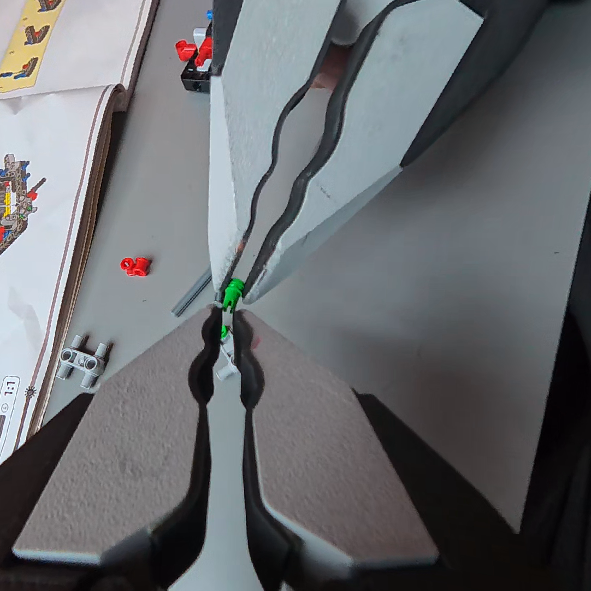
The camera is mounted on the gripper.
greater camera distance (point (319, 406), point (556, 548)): Point (556, 548).
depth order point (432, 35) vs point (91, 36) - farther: Point (91, 36).
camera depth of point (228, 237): 14 centimetres.
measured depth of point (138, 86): 30 centimetres.
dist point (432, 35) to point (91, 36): 28 centimetres.
